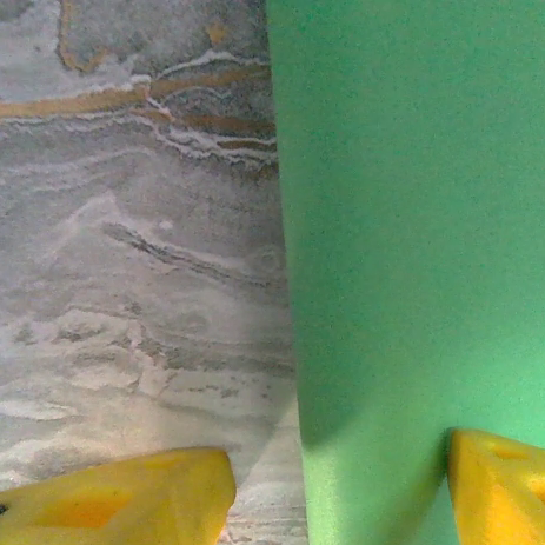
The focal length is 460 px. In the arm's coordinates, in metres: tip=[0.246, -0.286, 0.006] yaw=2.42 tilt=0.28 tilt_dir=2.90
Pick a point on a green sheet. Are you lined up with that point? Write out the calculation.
Green sheet: pixel (486, 155)
Where the gripper would land: (327, 457)
Offset right in the image ~ 0.029 m
Offset up in the image ~ 0.058 m
Image right, in the arm's axes = (cos(yaw), sin(yaw)) = (cos(2.42), sin(2.42)) = (-0.751, 0.661)
Image up, in the arm's axes = (-sin(yaw), cos(yaw)) = (-0.661, -0.751)
Move = offset right * image right + offset up * image up = 0.029 * (-0.751, 0.661) + 0.058 * (-0.661, -0.751) = (-0.060, -0.024) m
New position = tip + move = (0.246, -0.286) + (-0.060, -0.024) = (0.186, -0.310) m
Length of the move = sqrt((-0.060)**2 + (-0.024)**2) = 0.065 m
Lined up (within 0.02 m)? 0.065 >= 0.02, so no
